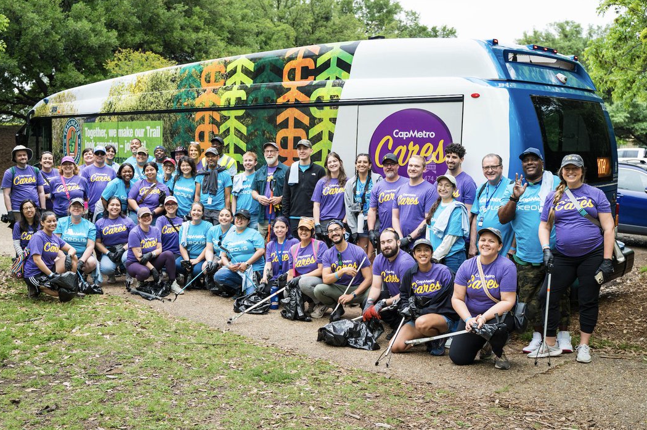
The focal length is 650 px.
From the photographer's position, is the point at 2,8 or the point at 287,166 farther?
the point at 2,8

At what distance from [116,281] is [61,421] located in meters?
5.26

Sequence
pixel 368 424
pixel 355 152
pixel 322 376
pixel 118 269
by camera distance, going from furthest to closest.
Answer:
pixel 118 269, pixel 355 152, pixel 322 376, pixel 368 424

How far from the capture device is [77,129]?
13.8m

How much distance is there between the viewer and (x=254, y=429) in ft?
14.7

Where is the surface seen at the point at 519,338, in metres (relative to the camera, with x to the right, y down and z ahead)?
(2.06, 1.30, 6.84)

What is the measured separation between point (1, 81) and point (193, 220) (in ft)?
72.7

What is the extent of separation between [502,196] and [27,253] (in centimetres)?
590

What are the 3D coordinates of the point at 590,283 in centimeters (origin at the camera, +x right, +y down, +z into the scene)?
(242, 62, 590)

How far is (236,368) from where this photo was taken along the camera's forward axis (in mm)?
5710

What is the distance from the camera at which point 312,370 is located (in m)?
5.69

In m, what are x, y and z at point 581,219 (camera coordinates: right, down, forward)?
(2.36, 0.04, 5.92)

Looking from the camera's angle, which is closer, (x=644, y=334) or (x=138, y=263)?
(x=644, y=334)

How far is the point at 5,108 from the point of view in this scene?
31154 millimetres

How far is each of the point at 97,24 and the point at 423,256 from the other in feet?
82.3

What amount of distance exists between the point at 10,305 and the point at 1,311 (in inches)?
11.8

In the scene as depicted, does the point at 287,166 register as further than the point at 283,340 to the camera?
Yes

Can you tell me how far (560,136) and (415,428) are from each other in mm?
4026

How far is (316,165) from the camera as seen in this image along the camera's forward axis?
27.2 ft

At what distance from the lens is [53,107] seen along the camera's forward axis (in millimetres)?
15087

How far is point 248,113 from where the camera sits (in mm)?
9398

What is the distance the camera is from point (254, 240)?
8.70 meters

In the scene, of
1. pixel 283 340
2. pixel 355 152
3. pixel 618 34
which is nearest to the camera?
pixel 283 340
